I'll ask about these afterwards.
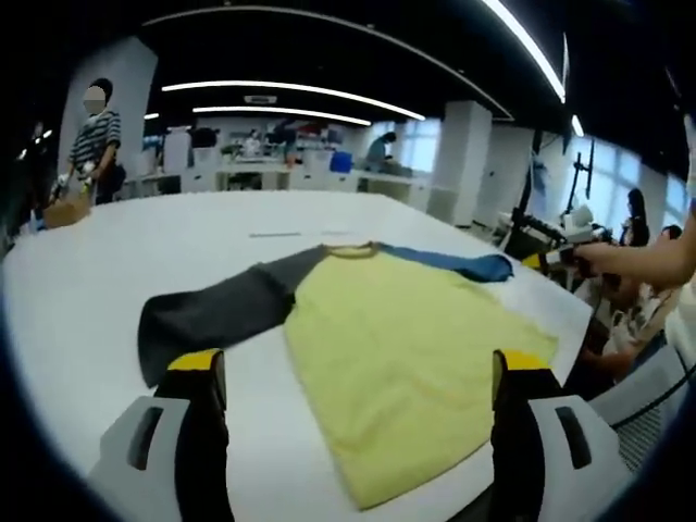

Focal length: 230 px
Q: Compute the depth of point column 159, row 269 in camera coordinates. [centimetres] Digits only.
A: 30.2
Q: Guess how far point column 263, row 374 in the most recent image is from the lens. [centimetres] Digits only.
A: 18.6
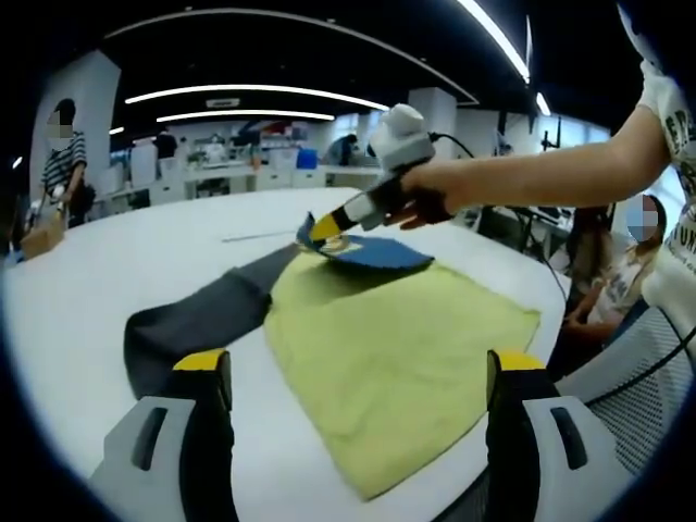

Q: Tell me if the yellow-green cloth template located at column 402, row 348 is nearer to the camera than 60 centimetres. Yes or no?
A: yes
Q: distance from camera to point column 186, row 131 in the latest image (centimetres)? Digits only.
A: 406.0
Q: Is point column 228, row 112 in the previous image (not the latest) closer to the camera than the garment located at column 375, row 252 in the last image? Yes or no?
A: no
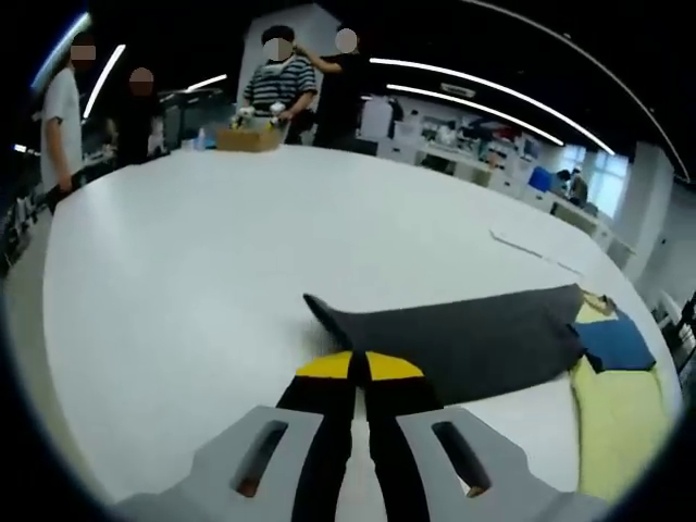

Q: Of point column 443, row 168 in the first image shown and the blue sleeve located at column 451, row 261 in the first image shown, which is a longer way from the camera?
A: point column 443, row 168 in the first image shown
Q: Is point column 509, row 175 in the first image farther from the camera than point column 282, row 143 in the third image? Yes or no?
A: yes
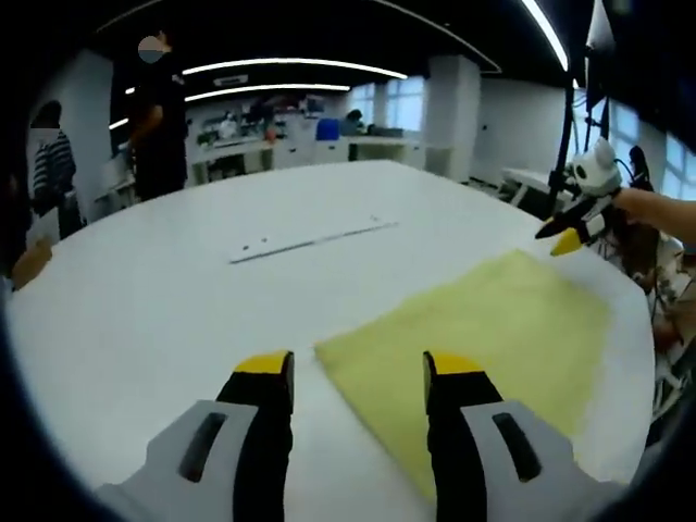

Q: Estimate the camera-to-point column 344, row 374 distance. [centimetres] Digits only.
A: 16.4
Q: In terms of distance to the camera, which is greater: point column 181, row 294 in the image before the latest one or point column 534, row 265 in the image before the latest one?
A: point column 534, row 265 in the image before the latest one
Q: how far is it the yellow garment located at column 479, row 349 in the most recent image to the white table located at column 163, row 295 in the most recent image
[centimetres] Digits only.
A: 36.7
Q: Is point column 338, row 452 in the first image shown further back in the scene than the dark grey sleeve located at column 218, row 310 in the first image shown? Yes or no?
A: no
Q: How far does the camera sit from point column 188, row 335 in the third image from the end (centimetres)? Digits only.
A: 20.0
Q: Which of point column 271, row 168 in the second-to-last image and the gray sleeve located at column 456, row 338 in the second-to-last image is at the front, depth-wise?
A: gray sleeve located at column 456, row 338 in the second-to-last image
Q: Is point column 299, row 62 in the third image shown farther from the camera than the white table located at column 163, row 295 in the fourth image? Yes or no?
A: yes
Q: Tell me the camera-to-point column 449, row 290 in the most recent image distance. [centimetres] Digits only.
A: 25.2
